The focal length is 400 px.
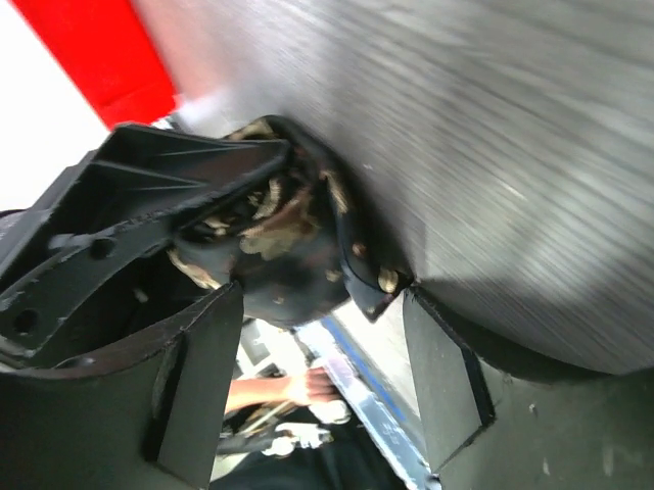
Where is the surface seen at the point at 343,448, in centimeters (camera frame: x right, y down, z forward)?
(3.6, 48.6, 94.6)

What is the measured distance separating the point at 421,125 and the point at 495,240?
0.101 feet

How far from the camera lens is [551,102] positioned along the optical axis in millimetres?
59

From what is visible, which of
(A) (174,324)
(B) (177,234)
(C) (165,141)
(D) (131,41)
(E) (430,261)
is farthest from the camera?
(D) (131,41)

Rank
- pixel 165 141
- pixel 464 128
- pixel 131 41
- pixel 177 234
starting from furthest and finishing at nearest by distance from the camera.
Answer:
1. pixel 131 41
2. pixel 165 141
3. pixel 177 234
4. pixel 464 128

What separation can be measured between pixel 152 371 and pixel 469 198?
0.074 metres

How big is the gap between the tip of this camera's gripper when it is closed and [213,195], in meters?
0.055

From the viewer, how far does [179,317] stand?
104mm

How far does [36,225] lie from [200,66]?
5.72 inches

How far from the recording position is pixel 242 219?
15.3 centimetres

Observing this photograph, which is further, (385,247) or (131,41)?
(131,41)

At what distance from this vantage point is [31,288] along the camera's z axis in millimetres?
129

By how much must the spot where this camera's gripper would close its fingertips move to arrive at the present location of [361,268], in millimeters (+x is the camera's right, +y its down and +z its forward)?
(14, -10, -11)

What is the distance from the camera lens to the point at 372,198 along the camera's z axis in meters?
0.135

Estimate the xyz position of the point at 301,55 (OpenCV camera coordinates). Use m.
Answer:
(-0.008, -0.056, 0.119)

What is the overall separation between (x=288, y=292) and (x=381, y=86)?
0.089 meters

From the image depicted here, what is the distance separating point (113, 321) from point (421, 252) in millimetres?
141

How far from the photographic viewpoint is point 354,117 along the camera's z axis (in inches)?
4.47

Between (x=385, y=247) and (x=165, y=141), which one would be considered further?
(x=165, y=141)

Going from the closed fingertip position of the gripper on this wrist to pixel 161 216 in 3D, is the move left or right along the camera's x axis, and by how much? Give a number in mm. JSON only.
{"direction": "left", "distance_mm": 58}

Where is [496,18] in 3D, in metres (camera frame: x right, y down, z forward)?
(0.025, -0.033, 0.058)

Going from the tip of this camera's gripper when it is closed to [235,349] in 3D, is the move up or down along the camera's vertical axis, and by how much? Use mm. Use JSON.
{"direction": "down", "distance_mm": 18}

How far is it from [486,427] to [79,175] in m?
0.167

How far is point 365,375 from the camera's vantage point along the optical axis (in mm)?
392

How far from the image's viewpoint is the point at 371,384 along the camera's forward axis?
395mm

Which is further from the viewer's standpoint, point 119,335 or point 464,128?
point 119,335

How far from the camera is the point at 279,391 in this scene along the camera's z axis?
36.66 inches
